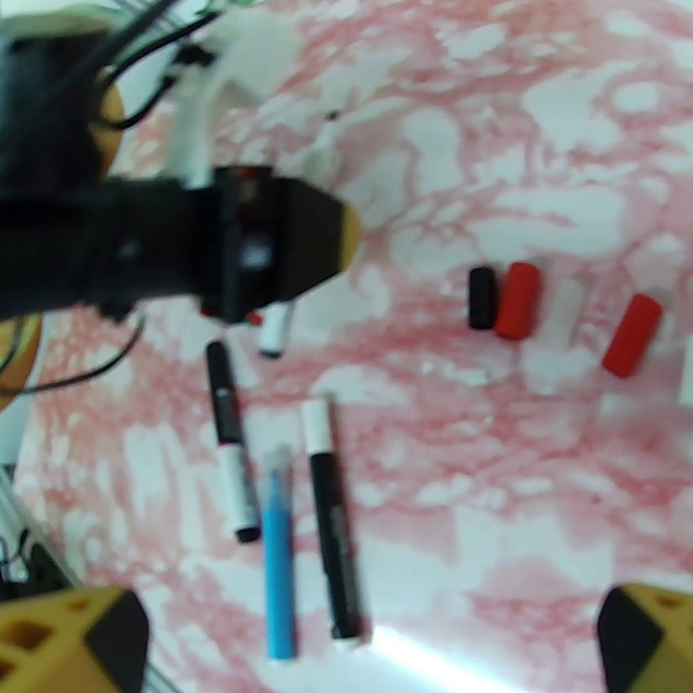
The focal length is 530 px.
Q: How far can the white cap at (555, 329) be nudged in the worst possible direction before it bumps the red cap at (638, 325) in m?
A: 0.024 m
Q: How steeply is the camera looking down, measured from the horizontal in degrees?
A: 51°
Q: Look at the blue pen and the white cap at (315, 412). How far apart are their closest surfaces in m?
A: 0.025 m
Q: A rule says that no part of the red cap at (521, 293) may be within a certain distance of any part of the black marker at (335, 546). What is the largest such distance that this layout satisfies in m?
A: 0.105 m
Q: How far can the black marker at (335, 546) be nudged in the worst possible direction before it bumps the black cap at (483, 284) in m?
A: 0.092 m
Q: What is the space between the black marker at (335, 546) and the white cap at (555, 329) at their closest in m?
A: 0.122 m
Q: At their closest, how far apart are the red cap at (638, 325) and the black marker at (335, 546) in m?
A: 0.149 m
